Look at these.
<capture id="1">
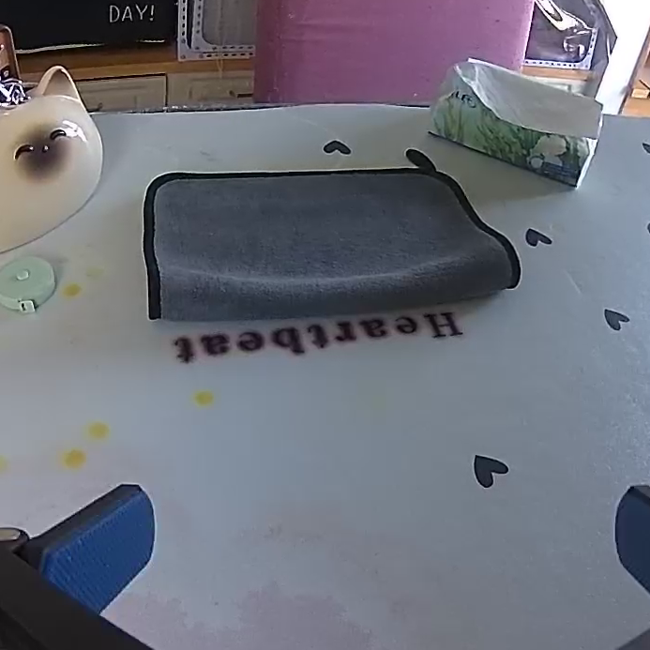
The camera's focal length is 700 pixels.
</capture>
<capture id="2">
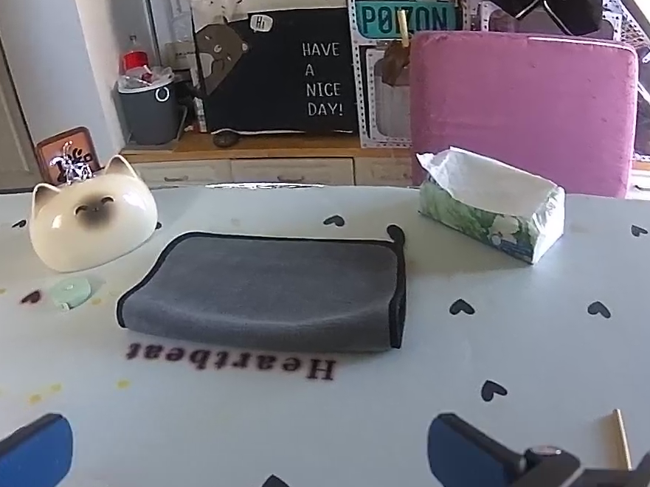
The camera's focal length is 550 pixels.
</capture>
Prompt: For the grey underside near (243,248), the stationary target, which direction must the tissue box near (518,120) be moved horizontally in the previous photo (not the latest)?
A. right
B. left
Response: B. left

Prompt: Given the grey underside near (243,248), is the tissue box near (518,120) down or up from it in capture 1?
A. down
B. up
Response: B. up

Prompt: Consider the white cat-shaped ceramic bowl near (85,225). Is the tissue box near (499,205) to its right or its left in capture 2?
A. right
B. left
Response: A. right

